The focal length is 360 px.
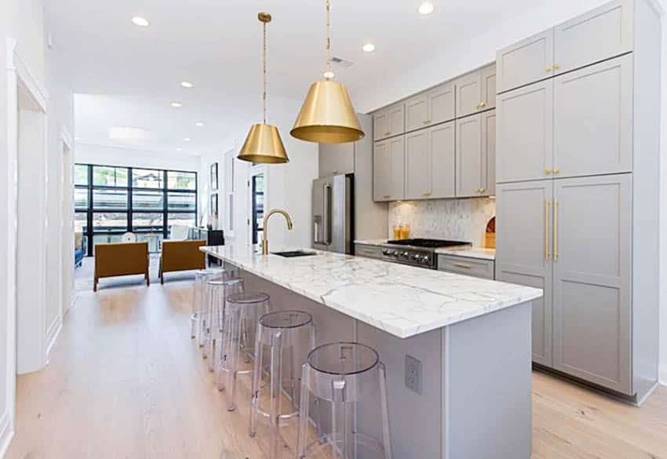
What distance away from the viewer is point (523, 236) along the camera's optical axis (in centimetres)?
286

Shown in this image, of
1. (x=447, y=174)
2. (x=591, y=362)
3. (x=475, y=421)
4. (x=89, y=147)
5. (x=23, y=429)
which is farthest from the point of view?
(x=89, y=147)

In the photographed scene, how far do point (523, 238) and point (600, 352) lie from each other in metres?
0.93

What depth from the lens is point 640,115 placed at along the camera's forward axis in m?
2.30

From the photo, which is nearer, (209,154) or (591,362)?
(591,362)

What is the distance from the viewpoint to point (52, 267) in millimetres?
3756

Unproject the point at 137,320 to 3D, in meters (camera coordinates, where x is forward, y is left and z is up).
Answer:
(4.27, 2.35, -1.09)

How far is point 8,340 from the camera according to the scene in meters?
2.04

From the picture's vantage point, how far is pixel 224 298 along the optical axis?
3.15 m

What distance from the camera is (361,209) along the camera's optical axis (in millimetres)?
4781

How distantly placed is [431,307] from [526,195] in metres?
1.96

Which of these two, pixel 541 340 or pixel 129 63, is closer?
pixel 541 340

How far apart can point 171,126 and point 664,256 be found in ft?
26.0

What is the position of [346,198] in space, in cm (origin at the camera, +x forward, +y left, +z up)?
(471, -17, 42)

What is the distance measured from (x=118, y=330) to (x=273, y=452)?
292 centimetres

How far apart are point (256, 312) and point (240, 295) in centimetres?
22

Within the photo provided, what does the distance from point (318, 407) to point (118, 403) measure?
1404mm

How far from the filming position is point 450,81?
12.2 ft

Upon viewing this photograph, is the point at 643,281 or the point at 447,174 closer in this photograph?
the point at 643,281

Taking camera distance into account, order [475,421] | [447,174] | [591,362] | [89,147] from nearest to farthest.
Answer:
1. [475,421]
2. [591,362]
3. [447,174]
4. [89,147]

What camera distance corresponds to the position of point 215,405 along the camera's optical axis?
7.76 ft

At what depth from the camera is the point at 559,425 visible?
2121mm

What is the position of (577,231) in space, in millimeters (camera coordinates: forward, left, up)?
(2518, -1724, -17)
